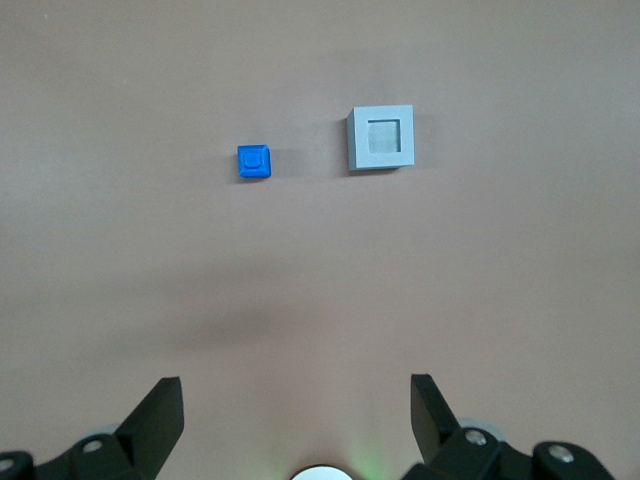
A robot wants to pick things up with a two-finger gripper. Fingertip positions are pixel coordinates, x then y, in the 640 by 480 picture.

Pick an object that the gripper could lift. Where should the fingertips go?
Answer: [[233, 163], [276, 162]]

